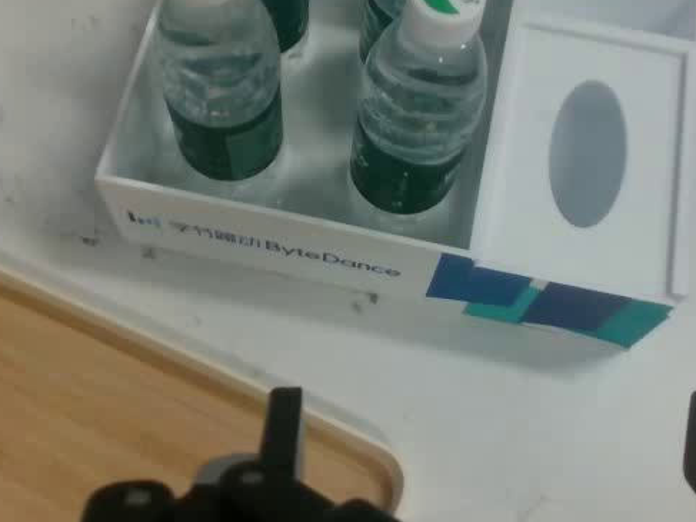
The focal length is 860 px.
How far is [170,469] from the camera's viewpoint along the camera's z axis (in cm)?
45.8

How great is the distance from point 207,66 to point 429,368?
8.19 inches

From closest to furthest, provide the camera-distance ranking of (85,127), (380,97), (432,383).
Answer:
(380,97)
(432,383)
(85,127)

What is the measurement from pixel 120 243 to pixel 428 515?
0.760 feet

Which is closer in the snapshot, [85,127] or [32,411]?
[32,411]

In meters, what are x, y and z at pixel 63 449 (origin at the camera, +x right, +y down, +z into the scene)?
(-0.150, 0.100, 0.460)

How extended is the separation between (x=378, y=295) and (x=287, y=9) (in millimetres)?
169

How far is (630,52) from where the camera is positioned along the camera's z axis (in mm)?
476

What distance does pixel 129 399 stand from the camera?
1.543ft

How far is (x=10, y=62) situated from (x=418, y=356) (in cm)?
31.5

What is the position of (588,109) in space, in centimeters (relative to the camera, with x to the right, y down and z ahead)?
(12.8, -8.1, 46.3)

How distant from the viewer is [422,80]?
38.0 centimetres

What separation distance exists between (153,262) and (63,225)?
0.058m

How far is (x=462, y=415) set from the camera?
47.7 cm

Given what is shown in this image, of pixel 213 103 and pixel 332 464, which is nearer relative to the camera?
pixel 213 103

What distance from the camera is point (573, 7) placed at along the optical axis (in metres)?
0.525

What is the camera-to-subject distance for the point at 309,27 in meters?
0.562

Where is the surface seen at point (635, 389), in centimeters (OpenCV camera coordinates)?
(16.0, 7.2, 48.6)

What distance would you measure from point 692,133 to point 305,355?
0.239 m

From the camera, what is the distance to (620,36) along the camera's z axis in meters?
0.476

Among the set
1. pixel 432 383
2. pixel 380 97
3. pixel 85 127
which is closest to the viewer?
pixel 380 97

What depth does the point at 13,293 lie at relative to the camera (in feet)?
1.606

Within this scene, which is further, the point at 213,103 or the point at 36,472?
the point at 36,472
